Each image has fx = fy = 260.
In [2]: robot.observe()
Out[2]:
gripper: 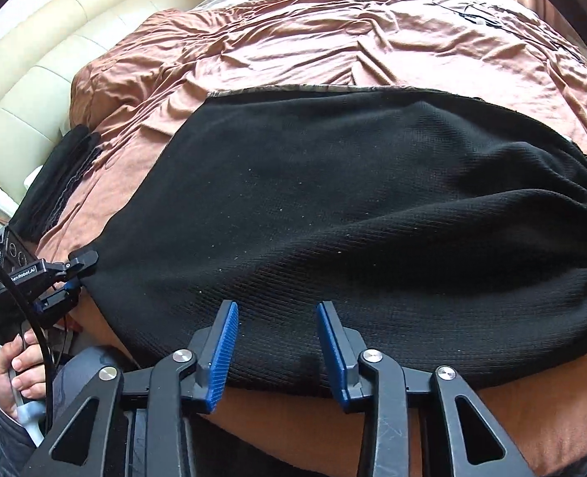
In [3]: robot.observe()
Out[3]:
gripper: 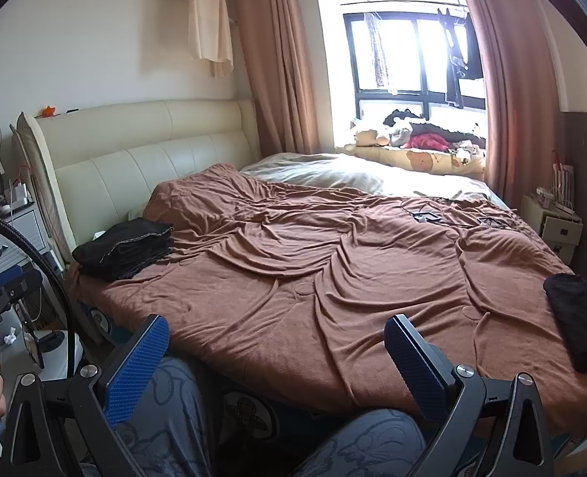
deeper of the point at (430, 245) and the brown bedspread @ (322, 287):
The point at (430, 245).
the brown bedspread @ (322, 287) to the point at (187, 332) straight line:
26.8 cm.
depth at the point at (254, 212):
94.6 cm.
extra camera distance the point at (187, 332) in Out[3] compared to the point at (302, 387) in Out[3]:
10.0 cm.
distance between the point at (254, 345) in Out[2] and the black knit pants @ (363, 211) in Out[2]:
9.8 cm.
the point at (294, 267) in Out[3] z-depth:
60.2 cm.
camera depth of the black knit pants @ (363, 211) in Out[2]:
15.7 cm.
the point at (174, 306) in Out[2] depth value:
16.2 cm.
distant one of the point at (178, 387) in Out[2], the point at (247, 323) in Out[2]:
The point at (247, 323) in Out[2].
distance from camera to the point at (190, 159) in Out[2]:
25.1 cm.
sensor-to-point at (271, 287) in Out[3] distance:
54.2 cm.
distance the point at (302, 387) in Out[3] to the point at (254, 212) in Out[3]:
70.2 cm.
